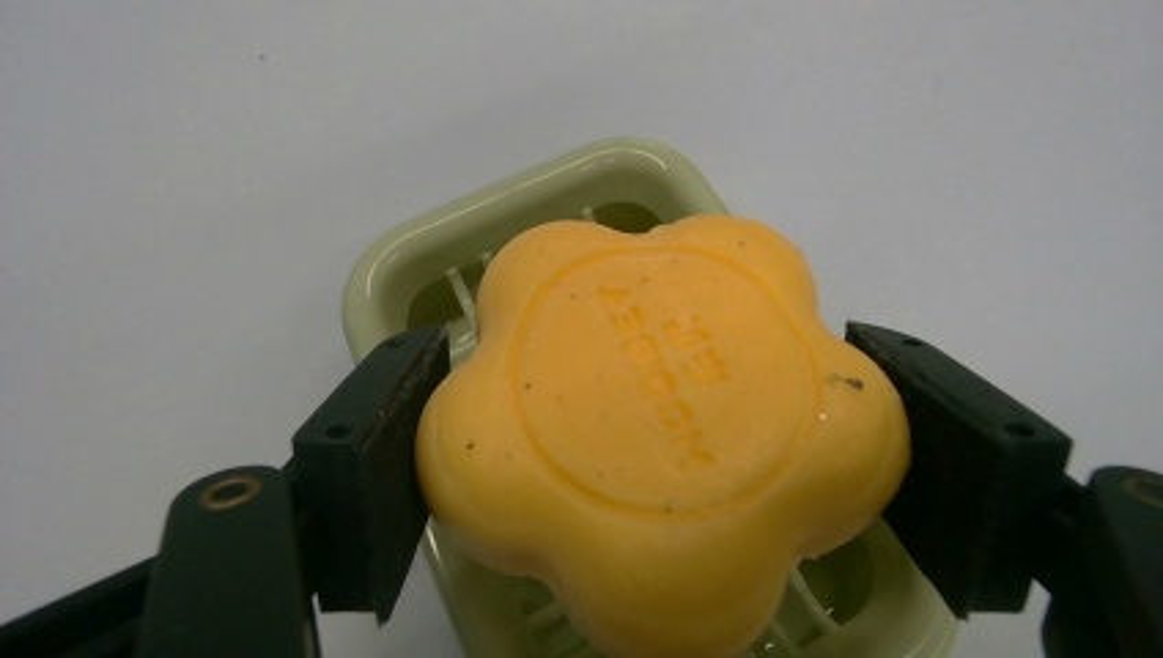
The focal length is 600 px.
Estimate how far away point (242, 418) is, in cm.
14.8
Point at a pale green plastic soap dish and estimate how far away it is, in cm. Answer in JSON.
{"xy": [862, 610], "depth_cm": 10.6}
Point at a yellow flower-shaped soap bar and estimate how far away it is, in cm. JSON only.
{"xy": [665, 440], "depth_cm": 6.5}
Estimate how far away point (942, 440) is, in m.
0.073
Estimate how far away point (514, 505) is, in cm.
6.5
